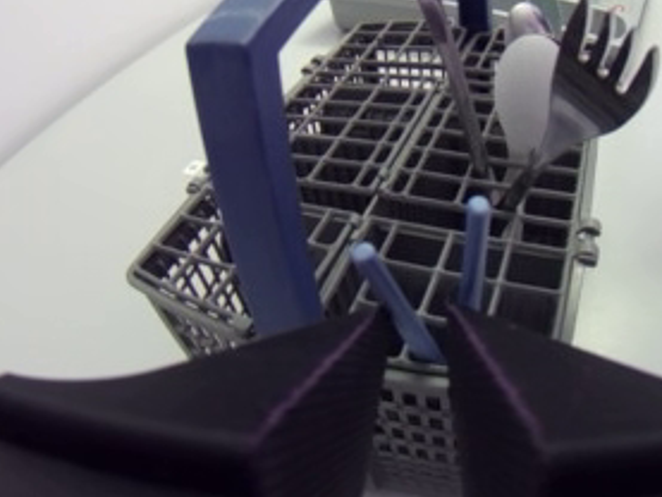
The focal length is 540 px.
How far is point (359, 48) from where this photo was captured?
284 millimetres

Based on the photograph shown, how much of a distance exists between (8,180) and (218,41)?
1.697 feet

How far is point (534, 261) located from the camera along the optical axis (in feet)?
0.531

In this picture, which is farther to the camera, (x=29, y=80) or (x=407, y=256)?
(x=29, y=80)

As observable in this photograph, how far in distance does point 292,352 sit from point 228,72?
0.182 ft

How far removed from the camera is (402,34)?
0.942ft

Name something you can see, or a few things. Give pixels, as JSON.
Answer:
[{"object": "blue handle", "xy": [393, 292]}, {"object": "fork", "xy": [605, 60]}]

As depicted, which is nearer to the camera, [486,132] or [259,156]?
[259,156]

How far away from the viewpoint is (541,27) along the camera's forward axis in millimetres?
229

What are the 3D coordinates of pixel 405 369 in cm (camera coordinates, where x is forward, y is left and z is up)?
(14.7, -2.0, -3.4)

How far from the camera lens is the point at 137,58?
69.1cm

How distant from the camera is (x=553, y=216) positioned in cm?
18.0

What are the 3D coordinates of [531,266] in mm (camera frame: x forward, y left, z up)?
(163, -63, -7)

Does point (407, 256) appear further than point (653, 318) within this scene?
No

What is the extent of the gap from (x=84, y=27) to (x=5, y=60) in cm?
12.4

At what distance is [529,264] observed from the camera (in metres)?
0.163

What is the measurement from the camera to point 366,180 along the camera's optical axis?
20.4cm

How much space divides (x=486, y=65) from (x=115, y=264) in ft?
0.943
